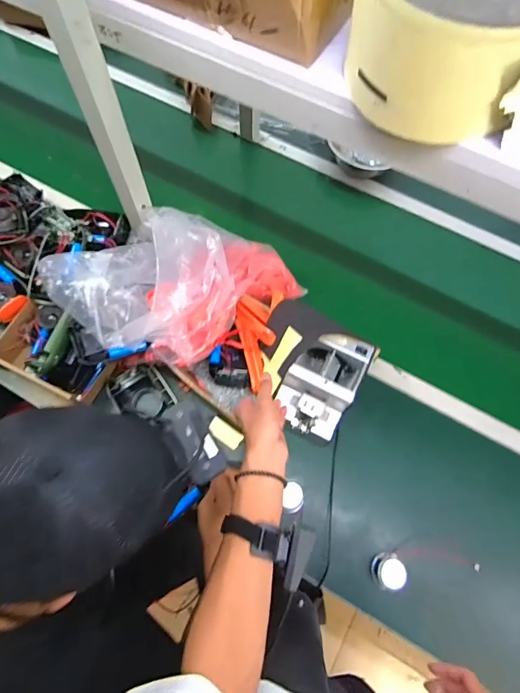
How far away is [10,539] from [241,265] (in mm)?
576

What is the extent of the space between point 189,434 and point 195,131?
93.6 cm

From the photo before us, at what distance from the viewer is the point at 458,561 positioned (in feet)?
2.529

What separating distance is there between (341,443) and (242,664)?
0.431 m

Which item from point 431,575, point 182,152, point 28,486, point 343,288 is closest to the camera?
point 28,486

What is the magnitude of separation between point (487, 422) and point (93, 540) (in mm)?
747

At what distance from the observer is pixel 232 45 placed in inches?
17.18

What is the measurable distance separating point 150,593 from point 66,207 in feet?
2.855

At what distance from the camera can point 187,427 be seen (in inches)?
19.43

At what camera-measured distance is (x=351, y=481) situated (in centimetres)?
74.5

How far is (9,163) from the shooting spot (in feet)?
3.318

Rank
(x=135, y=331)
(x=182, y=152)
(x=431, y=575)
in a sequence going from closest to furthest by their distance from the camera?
1. (x=135, y=331)
2. (x=431, y=575)
3. (x=182, y=152)

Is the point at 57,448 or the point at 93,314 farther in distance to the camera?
the point at 93,314

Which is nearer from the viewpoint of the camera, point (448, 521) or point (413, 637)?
point (413, 637)

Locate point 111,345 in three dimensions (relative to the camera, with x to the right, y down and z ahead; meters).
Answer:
(-0.242, -0.002, 0.645)

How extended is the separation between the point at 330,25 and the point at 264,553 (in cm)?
57.2

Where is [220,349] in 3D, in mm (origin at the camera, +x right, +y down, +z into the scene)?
(-77, 6, 778)

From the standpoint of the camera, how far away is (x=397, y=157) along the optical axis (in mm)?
446

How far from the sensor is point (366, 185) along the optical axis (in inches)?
41.02

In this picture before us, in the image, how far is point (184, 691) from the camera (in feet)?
1.128

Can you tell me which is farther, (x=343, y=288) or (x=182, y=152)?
(x=343, y=288)

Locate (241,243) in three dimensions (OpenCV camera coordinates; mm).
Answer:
(-38, -210, 806)

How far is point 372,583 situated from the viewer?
683 millimetres
